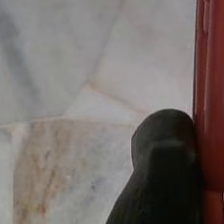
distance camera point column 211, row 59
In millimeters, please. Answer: Roughly 65 millimeters.
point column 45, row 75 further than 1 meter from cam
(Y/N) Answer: N
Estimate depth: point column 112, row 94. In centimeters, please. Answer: 73.9 centimeters from the camera.
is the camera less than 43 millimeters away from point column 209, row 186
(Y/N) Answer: N
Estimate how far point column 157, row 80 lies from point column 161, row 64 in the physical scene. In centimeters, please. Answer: Approximately 2.9 centimeters.
